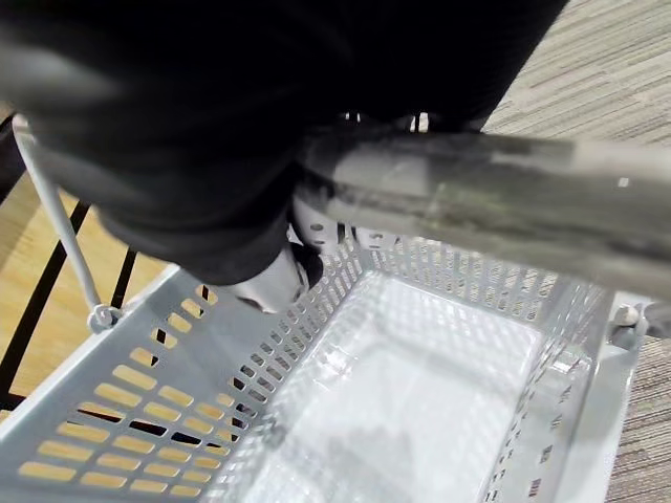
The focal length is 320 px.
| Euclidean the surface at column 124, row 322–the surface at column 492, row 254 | 20.0 cm |
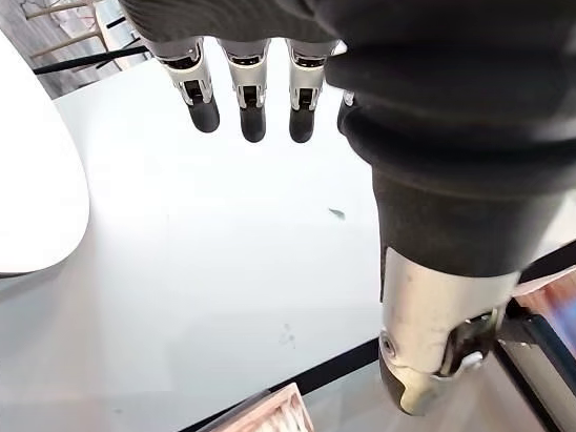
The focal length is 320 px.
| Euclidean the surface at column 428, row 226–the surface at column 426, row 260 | 1.0 cm |
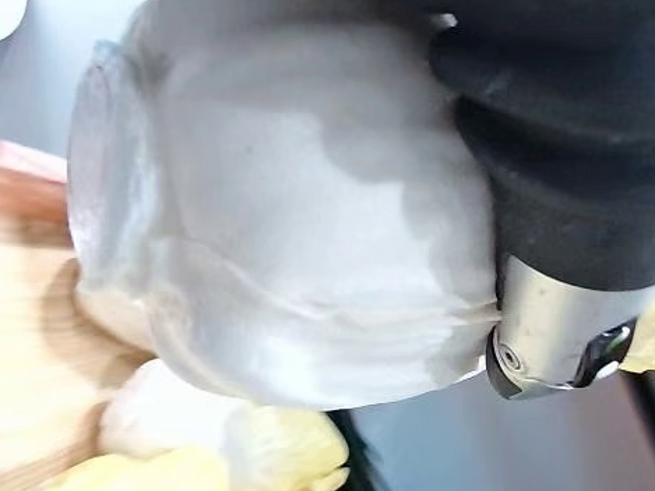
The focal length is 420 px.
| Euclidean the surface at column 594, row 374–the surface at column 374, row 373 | 4.5 cm |
